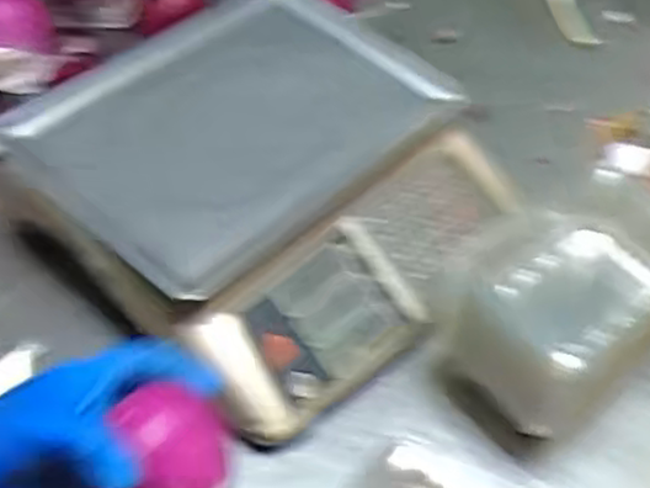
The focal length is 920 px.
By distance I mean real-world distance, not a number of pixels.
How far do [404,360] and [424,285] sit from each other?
64 mm

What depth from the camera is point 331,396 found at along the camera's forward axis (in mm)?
697

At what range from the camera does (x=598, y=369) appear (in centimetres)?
64.1

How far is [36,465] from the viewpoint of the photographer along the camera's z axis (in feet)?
1.35

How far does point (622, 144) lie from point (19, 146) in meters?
0.58

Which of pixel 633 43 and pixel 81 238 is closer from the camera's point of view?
pixel 81 238

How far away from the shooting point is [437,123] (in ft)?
2.64

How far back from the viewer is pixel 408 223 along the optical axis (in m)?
0.77

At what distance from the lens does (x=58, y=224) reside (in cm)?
71.8

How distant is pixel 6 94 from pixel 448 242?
1.292 ft

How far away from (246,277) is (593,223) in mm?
290

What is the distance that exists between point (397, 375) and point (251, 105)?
0.830 feet

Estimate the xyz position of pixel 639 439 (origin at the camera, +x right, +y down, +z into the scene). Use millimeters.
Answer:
(257, 159, 733)

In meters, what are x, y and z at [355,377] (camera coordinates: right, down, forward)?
(0.024, 0.104, 0.709)

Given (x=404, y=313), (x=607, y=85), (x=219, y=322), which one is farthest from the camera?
(x=607, y=85)

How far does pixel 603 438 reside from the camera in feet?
2.39

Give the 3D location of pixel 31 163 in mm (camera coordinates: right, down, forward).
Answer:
(-222, -61, 704)

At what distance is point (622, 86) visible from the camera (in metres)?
0.98

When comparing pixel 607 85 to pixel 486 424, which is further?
pixel 607 85

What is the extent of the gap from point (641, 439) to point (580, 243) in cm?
16.8

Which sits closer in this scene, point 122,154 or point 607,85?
point 122,154

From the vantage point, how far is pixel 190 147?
2.426ft

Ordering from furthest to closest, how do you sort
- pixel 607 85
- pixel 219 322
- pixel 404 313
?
1. pixel 607 85
2. pixel 404 313
3. pixel 219 322
